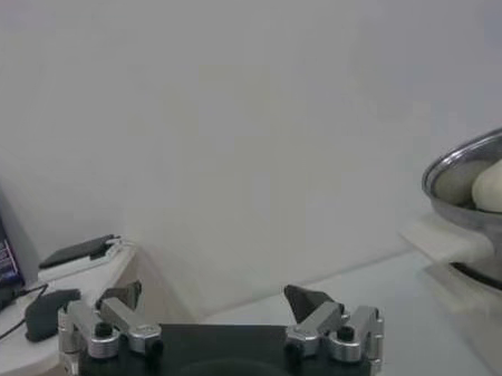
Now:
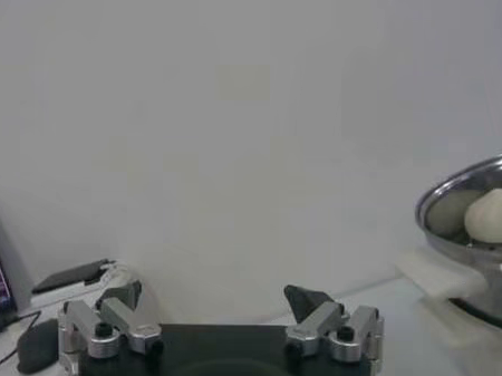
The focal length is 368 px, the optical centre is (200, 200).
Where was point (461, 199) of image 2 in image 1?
[470, 168]
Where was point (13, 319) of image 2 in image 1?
[21, 293]
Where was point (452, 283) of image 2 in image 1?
[457, 249]
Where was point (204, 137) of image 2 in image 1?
[209, 111]
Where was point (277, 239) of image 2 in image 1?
[281, 214]
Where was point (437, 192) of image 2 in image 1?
[446, 161]
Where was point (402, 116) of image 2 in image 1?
[410, 88]
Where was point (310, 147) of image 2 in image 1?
[316, 120]
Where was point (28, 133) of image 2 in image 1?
[32, 108]
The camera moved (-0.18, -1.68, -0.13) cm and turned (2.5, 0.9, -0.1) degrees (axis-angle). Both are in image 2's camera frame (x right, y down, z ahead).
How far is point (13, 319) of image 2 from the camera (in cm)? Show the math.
Same point in image 1: (21, 293)
Lens distortion: small
With the camera's turn undone = (21, 293) rotated by (-2.5, -0.9, 0.1) degrees = (11, 311)
Parallax in y = 311 - 319 = -8 px, too small to triangulate
Estimated depth ≈ 69.3 cm
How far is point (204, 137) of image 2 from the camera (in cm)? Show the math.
Same point in image 1: (209, 111)
Lens distortion: small
With the camera's turn undone = (209, 111) rotated by (-2.5, -0.9, 0.1) degrees = (203, 128)
Parallax in y = 128 - 137 = -9 px, too small to triangulate
Estimated depth ≈ 67.4 cm
